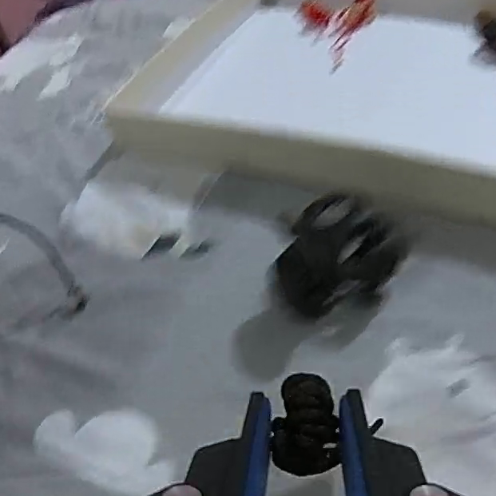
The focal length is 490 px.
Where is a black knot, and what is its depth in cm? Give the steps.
Position in the image: (305, 427)
Edges: (303, 373), (306, 476)
Span in pixels = √((306 - 303)² + (476 - 373)²) = 103 px
Real span ≈ 2.7 cm
Depth = focal length · real span / span in pixels = 490 · 2.7 / 103 = 12.8 cm
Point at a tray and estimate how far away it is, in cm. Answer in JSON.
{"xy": [381, 152], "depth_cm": 21.9}
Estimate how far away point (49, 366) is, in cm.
21.4
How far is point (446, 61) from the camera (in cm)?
31.9
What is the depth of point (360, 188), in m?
0.247
